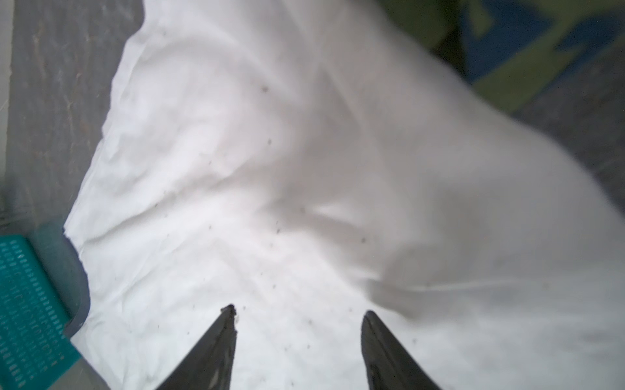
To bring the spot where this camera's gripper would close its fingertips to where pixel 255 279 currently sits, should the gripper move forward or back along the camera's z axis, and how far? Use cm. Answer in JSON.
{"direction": "forward", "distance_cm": 4.8}

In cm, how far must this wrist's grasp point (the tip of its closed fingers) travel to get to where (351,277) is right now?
3.1

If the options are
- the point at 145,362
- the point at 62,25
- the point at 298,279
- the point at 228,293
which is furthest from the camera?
the point at 145,362

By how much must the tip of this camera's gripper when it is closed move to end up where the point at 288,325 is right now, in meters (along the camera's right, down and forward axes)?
(-0.011, 0.027, 0.045)

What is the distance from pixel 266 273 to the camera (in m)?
0.14

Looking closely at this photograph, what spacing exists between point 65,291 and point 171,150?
498 mm

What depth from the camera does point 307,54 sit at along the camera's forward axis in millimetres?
94

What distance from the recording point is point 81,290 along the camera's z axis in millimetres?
358

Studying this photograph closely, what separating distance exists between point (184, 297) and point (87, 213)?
6.81 inches

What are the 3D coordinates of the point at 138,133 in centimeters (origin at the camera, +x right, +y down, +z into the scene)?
(-12.5, -4.4, 16.5)

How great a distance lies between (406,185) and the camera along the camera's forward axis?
89 mm

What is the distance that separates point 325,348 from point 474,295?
85 millimetres

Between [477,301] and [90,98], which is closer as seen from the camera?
[477,301]

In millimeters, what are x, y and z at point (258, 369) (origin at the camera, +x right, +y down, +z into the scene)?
(-34, 125, 168)

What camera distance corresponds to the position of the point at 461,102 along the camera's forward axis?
75 mm

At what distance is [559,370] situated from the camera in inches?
3.16

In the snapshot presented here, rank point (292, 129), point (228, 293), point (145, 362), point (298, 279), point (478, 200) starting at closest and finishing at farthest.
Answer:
1. point (478, 200)
2. point (292, 129)
3. point (298, 279)
4. point (228, 293)
5. point (145, 362)

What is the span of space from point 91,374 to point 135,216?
589 millimetres

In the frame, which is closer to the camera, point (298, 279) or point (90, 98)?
point (298, 279)

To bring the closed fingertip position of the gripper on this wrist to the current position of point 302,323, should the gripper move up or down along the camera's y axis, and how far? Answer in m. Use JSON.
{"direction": "down", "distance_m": 0.023}

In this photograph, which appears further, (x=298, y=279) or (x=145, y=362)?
(x=145, y=362)

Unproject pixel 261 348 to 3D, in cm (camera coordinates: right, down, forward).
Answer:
(-3.1, 10.5, 16.0)

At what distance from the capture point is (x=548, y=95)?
0.213 feet

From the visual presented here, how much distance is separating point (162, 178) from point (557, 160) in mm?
208

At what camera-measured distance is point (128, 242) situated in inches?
8.57

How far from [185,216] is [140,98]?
0.276ft

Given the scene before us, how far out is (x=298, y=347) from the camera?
14.1 cm
